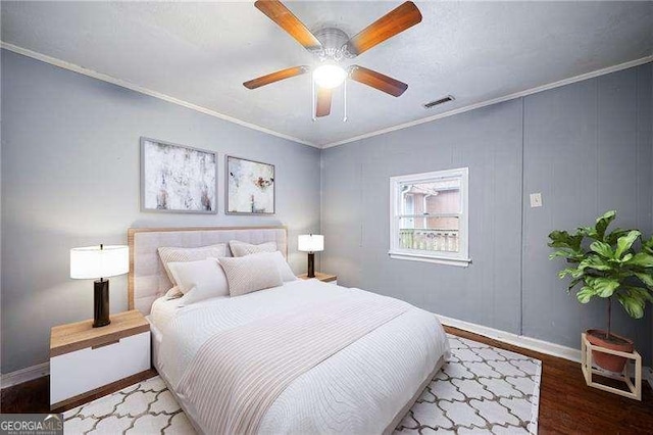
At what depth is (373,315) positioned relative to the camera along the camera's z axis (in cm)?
199

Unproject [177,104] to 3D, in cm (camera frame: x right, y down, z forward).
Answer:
(-167, -126, 288)

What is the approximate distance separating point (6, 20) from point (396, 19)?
2560mm

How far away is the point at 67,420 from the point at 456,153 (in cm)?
412

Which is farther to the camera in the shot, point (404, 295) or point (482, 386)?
point (404, 295)

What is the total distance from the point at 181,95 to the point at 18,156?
1.40m

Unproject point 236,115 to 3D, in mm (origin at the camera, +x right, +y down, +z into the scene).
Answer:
(-1143, -1285, 3270)

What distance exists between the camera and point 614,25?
174 centimetres

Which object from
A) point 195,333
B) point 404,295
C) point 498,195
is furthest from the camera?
point 404,295

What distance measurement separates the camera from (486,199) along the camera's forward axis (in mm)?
2930

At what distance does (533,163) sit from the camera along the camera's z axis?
2639 mm

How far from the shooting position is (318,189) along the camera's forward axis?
14.9 ft

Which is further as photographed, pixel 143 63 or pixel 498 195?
pixel 498 195

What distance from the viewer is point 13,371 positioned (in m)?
2.00

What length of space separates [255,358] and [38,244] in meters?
2.16

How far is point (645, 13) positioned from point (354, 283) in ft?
12.3

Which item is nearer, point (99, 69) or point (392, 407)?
point (392, 407)

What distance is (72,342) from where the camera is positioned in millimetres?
1806

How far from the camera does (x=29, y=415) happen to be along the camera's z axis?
169 centimetres

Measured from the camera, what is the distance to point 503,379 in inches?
83.4

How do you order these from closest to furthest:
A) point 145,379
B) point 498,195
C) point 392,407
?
point 392,407 < point 145,379 < point 498,195

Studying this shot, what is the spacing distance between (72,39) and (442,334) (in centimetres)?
365

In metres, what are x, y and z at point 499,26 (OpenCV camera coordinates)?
(1.17, -1.29, 1.74)
